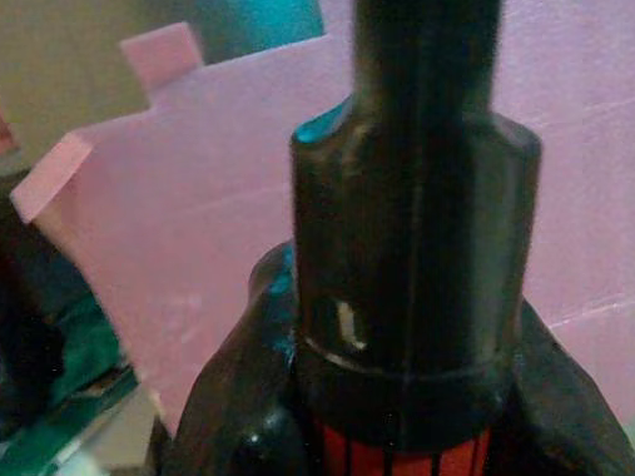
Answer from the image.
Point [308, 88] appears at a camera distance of 30.2 centimeters.
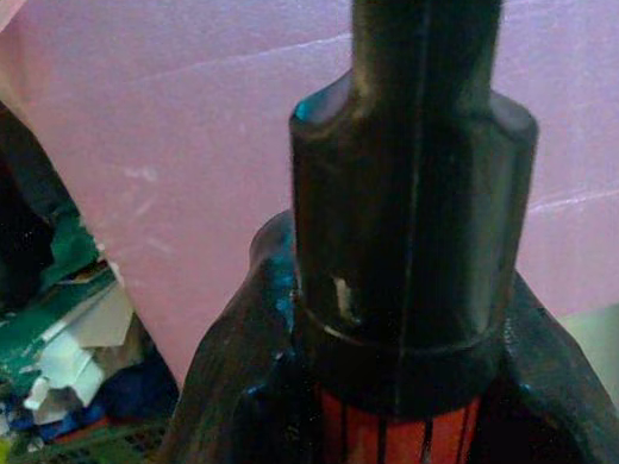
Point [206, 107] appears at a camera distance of 31.6 centimeters.
